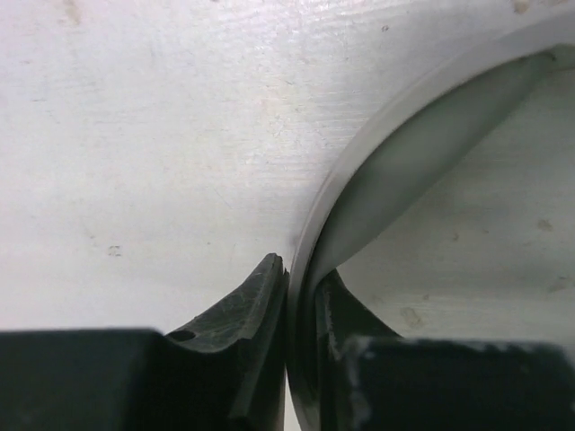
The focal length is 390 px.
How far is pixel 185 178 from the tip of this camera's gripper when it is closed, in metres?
0.061

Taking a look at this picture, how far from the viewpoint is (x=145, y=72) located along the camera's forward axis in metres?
0.151

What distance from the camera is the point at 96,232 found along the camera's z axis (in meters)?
0.192

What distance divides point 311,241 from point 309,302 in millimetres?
19

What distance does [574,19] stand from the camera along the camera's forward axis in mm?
102

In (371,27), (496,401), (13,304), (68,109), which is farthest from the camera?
(13,304)

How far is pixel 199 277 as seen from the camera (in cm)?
18.6

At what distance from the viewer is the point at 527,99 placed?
11.6 cm

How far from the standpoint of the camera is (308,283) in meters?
0.115

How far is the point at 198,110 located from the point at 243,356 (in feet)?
0.362

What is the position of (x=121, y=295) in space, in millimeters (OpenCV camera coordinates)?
(-85, 42, 206)

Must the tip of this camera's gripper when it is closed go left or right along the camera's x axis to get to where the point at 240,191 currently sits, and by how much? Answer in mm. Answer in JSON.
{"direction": "left", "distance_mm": 24}

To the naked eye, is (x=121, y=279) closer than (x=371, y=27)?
No

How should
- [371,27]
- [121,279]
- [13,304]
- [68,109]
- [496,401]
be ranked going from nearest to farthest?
1. [496,401]
2. [371,27]
3. [68,109]
4. [121,279]
5. [13,304]

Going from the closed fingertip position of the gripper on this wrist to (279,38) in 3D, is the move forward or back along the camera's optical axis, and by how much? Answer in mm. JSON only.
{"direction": "back", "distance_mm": 18}

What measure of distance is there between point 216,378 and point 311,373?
0.253 feet

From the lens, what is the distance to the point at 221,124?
0.493 ft

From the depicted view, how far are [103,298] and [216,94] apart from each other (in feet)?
0.429

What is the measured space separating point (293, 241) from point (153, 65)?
8.6cm

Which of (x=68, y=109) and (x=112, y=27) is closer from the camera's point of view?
(x=112, y=27)

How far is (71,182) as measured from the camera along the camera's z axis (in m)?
0.184

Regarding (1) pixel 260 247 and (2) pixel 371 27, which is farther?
(1) pixel 260 247

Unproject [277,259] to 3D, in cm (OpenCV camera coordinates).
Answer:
(-0.3, 1.5, 13.8)

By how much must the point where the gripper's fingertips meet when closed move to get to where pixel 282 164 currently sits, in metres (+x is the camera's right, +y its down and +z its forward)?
(-0.007, -0.038, 0.000)

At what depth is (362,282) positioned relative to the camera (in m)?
0.161

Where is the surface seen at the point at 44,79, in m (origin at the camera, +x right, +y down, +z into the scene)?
(-0.099, -0.056, 0.165)
